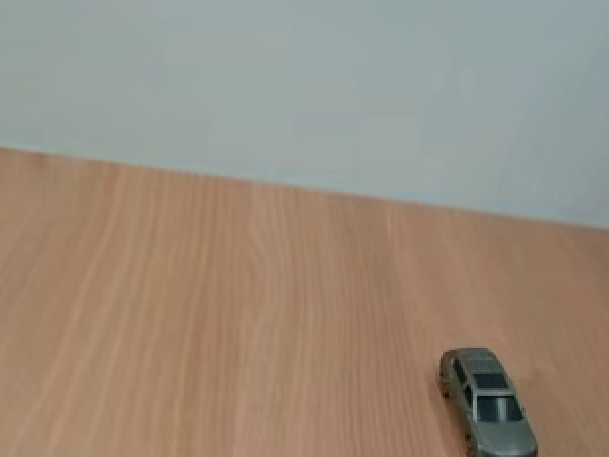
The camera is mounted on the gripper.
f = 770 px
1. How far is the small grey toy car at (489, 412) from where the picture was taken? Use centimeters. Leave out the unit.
31.0
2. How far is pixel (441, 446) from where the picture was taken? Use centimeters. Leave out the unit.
31.4
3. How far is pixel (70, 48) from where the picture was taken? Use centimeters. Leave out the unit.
44.7
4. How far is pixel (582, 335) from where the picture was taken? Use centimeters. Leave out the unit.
40.3
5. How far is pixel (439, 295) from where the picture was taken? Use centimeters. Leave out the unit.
41.3
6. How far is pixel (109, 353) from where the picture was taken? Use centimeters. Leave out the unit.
32.9
